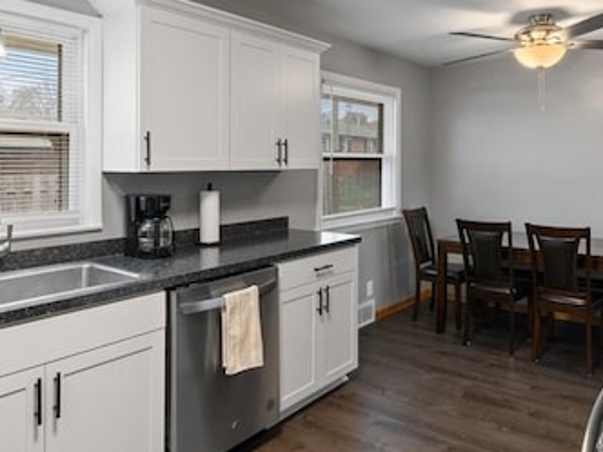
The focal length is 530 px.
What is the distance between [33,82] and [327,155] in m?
2.29

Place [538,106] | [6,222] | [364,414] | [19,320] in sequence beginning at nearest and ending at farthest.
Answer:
[19,320]
[6,222]
[364,414]
[538,106]

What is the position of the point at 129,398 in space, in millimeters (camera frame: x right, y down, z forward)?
(-657, 662, 2252)

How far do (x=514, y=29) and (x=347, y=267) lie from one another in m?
2.18

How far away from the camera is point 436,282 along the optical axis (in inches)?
172

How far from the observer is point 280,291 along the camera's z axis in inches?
112

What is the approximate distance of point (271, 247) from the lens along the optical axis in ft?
9.87

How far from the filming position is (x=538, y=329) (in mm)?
3635

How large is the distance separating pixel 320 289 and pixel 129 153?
4.22 feet

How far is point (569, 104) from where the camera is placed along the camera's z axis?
453cm

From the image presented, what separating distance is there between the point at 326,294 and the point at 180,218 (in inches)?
37.4

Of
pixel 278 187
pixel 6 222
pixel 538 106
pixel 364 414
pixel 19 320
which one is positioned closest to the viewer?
pixel 19 320

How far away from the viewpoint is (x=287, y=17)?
3.64 meters

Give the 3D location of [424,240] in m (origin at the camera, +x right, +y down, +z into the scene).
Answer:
(1.13, 0.12, 4.73)

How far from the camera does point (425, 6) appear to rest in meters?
3.22

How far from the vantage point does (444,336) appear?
425cm

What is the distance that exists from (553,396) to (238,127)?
246 cm

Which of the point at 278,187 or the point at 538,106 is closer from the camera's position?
the point at 278,187

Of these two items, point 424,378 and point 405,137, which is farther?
point 405,137

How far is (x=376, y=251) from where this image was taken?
15.5ft

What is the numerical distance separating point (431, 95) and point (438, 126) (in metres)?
0.34

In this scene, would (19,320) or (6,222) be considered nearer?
(19,320)

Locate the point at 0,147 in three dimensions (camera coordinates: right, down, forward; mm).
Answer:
(-1328, -365, 2497)
